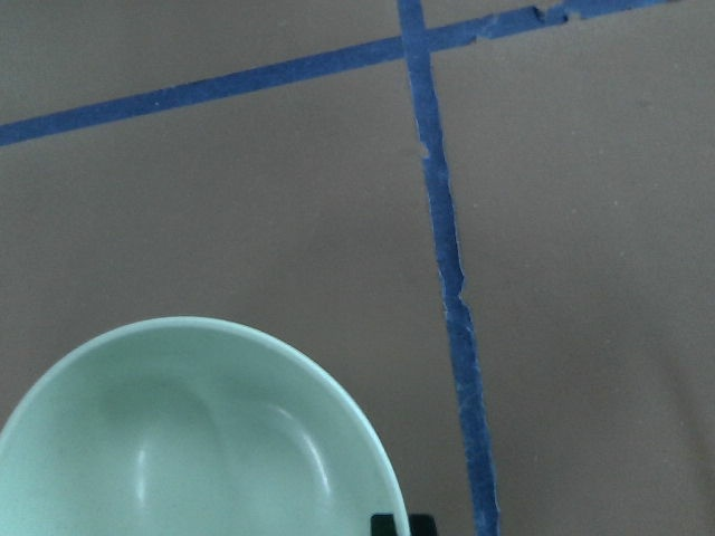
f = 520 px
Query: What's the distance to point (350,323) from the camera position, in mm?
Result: Around 202 mm.
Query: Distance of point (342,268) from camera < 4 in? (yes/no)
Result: No.
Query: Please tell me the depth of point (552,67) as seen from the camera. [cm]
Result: Around 19.8 cm.
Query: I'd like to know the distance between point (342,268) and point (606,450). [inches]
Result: Around 4.6 in.
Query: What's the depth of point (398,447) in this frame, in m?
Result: Around 0.195 m.
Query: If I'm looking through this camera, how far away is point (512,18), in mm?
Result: Around 202 mm.
